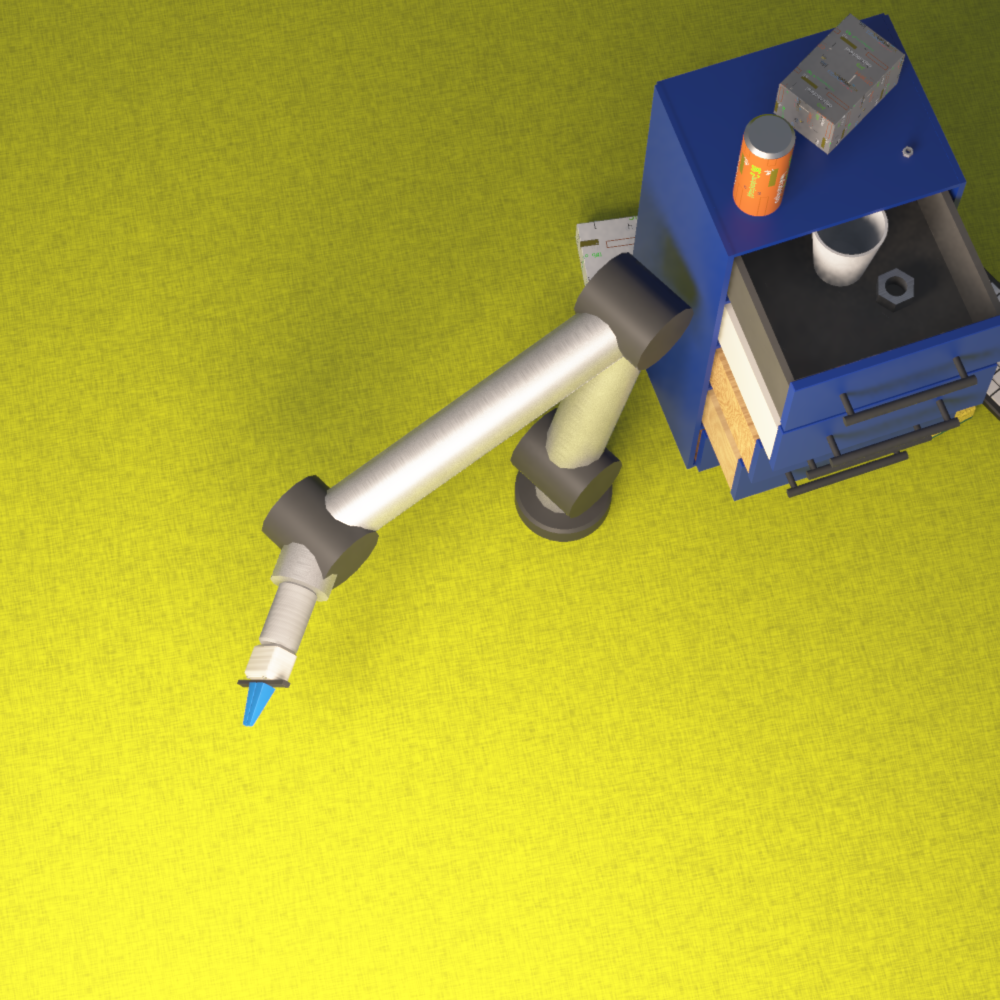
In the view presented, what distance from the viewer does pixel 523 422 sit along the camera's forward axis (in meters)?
3.399

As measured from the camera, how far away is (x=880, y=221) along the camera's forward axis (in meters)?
3.259

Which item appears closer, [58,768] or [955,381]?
[955,381]

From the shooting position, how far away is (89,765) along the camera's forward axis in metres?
3.579

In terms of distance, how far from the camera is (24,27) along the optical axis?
12.999ft

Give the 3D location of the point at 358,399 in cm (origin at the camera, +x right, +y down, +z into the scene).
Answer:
(-17.6, -12.5, 376.7)

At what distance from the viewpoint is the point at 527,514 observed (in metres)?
3.676

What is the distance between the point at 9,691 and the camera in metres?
3.613

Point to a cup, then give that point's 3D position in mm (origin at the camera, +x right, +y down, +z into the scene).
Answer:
(848, 248), at (384, -277, 3333)

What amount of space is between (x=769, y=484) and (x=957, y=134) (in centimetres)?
63.6

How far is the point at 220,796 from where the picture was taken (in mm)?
3568

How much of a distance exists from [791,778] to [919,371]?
59.8cm

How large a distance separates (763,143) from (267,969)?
1124mm

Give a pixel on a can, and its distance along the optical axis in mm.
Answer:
[763,164], 3116 mm

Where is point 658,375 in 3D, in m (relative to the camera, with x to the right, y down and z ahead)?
(0.195, -0.154, 3.729)

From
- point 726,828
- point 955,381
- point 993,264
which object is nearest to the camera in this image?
point 955,381

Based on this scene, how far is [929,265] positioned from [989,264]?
1.797 ft

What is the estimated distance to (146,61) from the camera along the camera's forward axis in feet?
12.947

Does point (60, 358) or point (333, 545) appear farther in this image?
point (60, 358)
